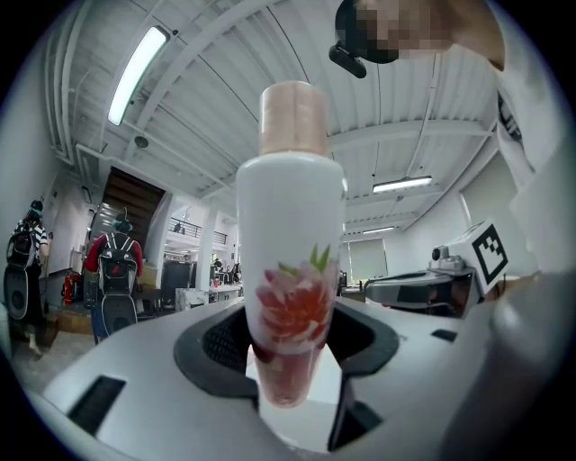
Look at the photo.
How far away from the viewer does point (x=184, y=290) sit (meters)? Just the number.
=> 1.986
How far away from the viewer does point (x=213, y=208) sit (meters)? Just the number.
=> 3.170
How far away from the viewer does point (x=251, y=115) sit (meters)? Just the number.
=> 1.356
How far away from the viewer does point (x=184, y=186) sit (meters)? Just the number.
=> 2.443
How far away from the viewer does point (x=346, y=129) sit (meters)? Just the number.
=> 1.534
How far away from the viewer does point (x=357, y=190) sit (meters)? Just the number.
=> 2.988
